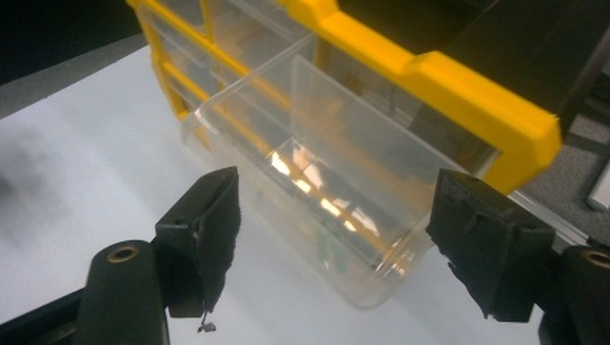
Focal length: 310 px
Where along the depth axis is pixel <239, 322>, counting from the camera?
Pixel <239, 322> sits about 367 millimeters away.
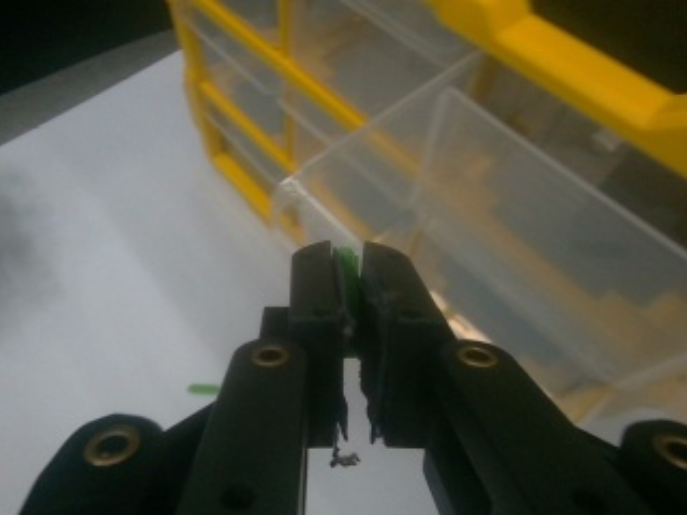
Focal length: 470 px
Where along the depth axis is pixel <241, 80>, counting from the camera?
Pixel <241, 80> sits about 346 millimeters away.
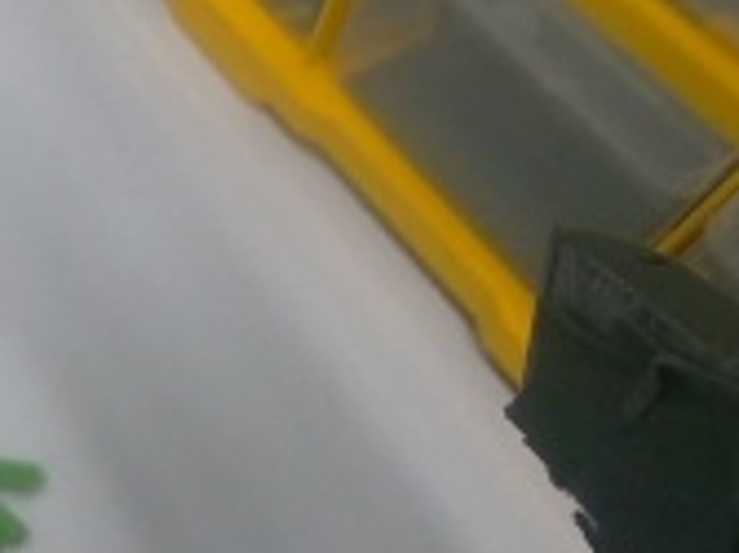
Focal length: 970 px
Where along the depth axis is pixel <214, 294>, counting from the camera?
Pixel <214, 294> sits about 294 millimeters away.
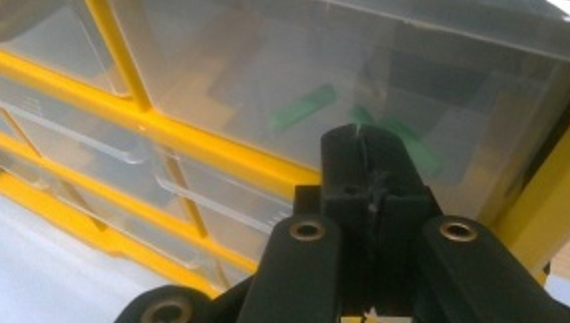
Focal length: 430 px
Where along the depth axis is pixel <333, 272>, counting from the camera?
Pixel <333, 272> sits about 64 millimeters away.
